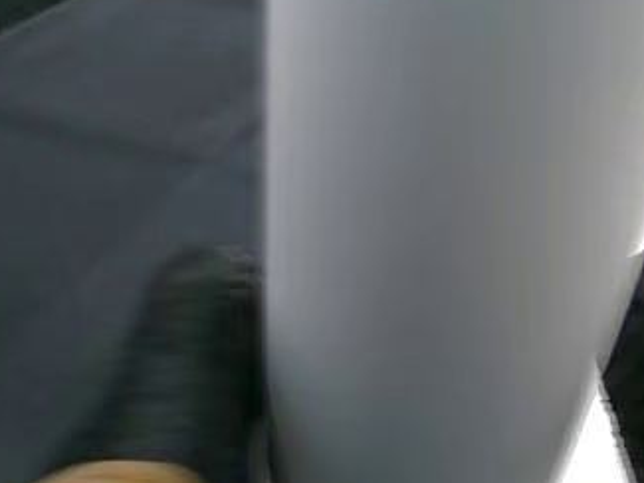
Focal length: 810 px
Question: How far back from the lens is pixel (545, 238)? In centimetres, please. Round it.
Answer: 6cm

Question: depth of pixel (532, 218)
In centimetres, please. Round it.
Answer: 6cm

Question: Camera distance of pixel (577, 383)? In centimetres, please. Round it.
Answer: 8cm

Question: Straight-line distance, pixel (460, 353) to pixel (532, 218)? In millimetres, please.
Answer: 13mm

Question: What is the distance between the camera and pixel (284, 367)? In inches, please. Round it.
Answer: 3in

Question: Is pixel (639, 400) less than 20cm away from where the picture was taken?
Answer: yes

